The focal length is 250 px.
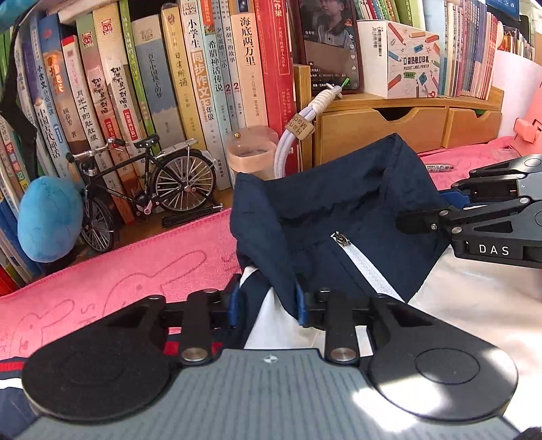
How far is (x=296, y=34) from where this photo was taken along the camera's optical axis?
0.21m

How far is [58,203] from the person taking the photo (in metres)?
0.15

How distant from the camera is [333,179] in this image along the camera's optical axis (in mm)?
209

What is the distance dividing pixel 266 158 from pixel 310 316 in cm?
16.2

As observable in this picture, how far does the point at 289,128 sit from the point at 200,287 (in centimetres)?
15.3

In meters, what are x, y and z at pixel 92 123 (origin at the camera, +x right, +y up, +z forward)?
(-0.161, 0.088, 0.176)

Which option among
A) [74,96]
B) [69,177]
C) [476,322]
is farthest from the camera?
[69,177]

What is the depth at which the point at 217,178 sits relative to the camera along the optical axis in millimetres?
251

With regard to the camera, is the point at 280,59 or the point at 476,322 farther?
the point at 280,59

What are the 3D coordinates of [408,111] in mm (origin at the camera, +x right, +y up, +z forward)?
(178, 139, 271)

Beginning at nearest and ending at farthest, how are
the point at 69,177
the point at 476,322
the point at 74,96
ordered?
the point at 476,322
the point at 74,96
the point at 69,177

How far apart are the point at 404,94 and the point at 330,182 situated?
0.532 ft

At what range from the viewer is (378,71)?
0.23 meters

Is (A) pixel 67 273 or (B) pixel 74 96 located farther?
(A) pixel 67 273

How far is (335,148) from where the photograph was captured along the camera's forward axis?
25.0cm

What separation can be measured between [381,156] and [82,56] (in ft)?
0.92

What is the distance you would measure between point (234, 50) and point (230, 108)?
0.06 meters

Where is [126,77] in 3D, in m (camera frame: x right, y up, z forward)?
(-0.129, 0.127, 0.173)

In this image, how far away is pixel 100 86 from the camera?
0.16 m

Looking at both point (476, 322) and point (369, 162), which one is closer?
point (476, 322)

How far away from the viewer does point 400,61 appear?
21.6cm

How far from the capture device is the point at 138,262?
0.20 m

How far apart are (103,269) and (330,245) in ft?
0.66
